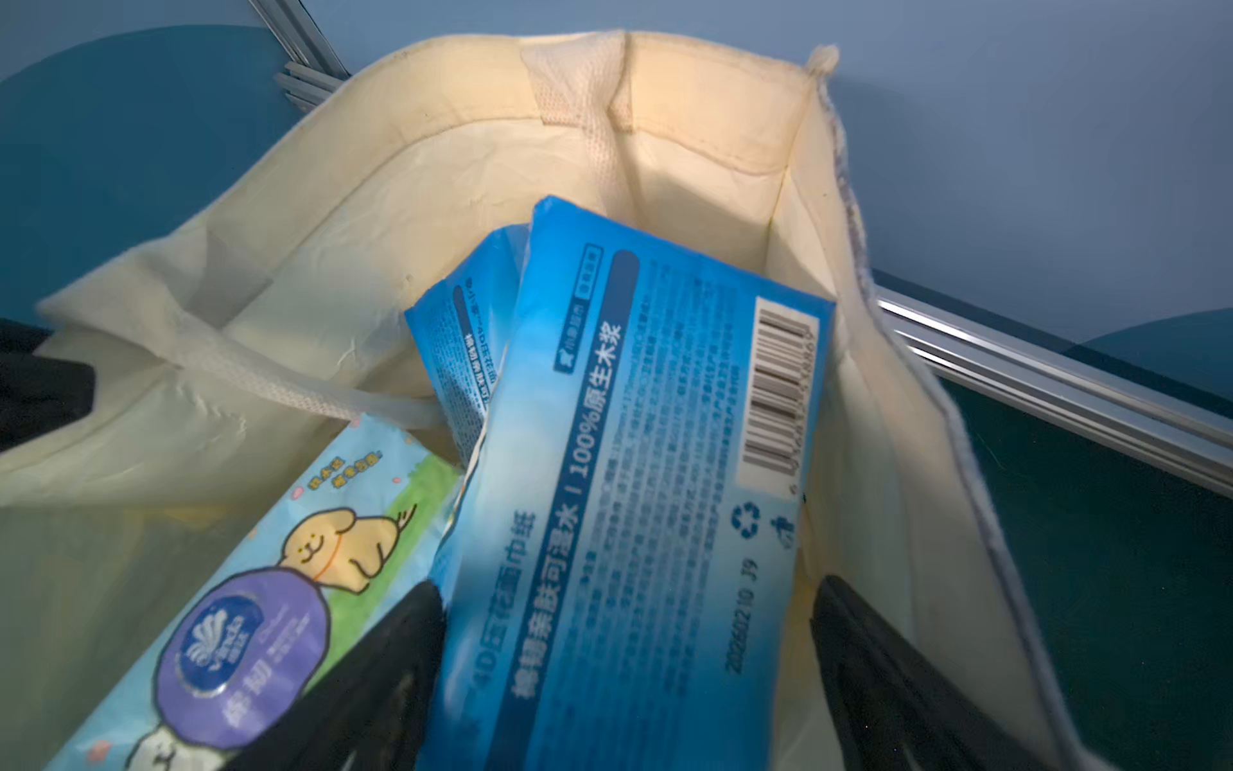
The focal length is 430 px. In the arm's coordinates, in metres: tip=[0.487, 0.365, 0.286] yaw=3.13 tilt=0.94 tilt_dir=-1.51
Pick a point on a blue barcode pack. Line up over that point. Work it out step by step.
Blue barcode pack: at (634, 467)
Spot straight below the gripper: (616, 620)
Offset right in the image: about 0.005 m
Offset up in the image: about 0.029 m
Image right, in the arm's axes = (cos(yaw), sin(yaw)) = (cos(3.13), sin(3.13)) = (-1.000, 0.012)
Image up, in the arm's axes = (-sin(yaw), cos(yaw)) = (-0.012, -1.000)
Move = offset right * image right + offset up * image up = 0.005 * (-1.000, 0.012) + 0.029 * (-0.012, -1.000) = (-0.005, -0.029) m
Target = tip + move = (0.487, 0.365) + (-0.005, -0.029) = (0.482, 0.336) m
Distance to move = sqrt((-0.005)^2 + (-0.029)^2) = 0.029 m
Lined up to begin with (within 0.02 m)? 0.029 >= 0.02, so no
